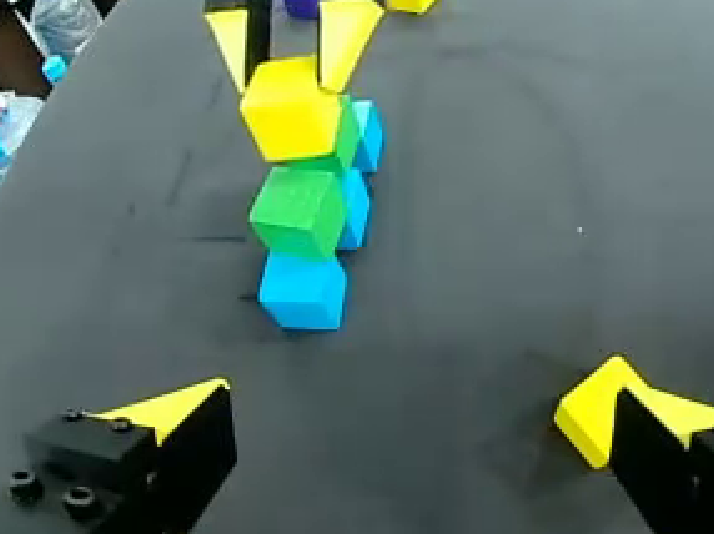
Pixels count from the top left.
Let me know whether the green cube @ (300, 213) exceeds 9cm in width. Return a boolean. False
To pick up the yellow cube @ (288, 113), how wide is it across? 4.0cm
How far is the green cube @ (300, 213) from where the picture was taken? 21.3cm
